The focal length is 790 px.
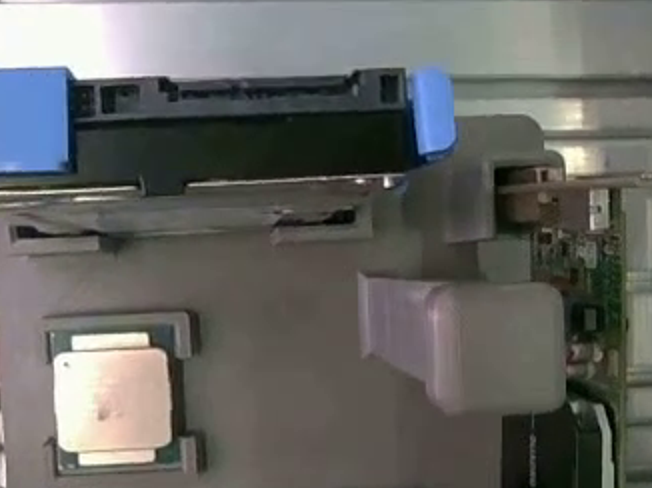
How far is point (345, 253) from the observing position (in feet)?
1.011

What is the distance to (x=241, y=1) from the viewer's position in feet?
1.042

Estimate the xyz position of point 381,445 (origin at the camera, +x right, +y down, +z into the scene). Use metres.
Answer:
(0.021, 0.079, 0.307)

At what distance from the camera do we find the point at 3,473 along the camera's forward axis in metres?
0.298

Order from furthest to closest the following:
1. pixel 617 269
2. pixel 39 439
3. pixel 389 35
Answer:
pixel 389 35 > pixel 39 439 > pixel 617 269

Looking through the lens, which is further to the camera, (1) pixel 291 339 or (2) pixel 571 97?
(2) pixel 571 97

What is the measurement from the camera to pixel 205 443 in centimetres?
29.8

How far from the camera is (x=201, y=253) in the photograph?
30.0 cm

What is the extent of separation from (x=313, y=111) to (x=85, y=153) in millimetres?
46

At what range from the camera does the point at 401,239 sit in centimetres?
31.1

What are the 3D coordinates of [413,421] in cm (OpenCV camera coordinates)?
(3.4, 7.0, 30.9)

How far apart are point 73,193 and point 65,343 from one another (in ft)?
0.474

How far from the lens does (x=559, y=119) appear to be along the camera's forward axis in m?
0.334

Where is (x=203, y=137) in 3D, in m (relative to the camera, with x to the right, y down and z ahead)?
(-0.025, -0.021, 0.156)

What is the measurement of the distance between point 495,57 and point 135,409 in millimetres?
201

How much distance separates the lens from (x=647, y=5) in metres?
0.340

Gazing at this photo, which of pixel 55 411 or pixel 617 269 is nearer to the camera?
pixel 617 269

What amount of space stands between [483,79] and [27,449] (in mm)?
234

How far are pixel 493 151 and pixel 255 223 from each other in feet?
0.354

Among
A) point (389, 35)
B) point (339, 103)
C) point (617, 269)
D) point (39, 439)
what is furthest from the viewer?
point (389, 35)

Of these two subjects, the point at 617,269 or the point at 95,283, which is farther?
the point at 95,283

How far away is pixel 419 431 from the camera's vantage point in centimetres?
30.9

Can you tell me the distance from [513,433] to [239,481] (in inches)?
4.11
